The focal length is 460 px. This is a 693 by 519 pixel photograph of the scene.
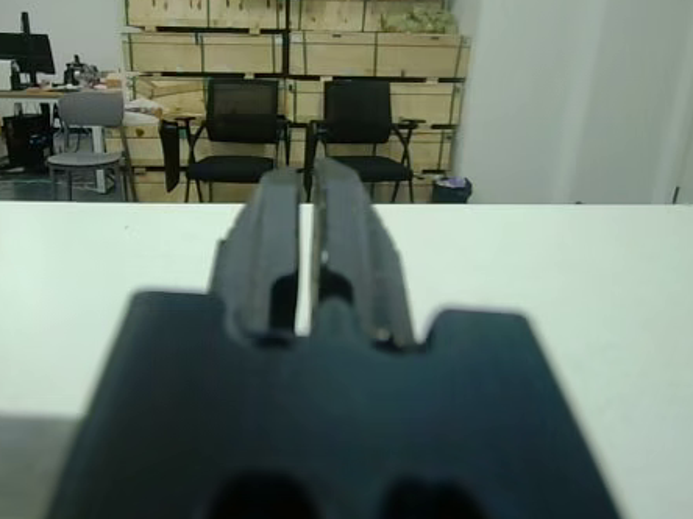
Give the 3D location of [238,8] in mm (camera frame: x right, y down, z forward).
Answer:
(-680, -1589, 2732)

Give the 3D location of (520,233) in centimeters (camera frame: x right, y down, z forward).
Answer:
(21.6, -3.4, 59.8)

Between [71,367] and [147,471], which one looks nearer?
[147,471]

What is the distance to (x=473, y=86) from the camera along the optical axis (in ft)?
8.958

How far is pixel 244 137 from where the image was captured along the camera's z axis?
8.765 feet

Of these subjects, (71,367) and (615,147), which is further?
(615,147)

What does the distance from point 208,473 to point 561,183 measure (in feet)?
10.040

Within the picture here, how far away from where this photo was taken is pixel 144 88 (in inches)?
110.40

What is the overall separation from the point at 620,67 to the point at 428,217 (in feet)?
8.217

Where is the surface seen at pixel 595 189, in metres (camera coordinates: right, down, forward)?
(1.425, -0.410, 2.762)

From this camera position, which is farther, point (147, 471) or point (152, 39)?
point (152, 39)

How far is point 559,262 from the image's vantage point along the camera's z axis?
1.690 feet

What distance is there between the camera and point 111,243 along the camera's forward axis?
48.7 cm

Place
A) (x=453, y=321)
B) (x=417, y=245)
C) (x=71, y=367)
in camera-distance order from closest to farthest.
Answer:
(x=453, y=321), (x=71, y=367), (x=417, y=245)

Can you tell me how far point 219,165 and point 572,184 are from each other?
6.640ft

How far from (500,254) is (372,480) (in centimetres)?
50.9

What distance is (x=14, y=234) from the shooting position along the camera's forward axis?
1.613ft

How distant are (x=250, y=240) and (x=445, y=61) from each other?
3001mm

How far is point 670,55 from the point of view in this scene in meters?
2.467

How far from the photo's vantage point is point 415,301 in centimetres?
41.1

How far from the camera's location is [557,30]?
2.539m

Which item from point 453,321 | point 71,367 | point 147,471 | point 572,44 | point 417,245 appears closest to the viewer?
point 147,471

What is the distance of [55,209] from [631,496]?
646mm
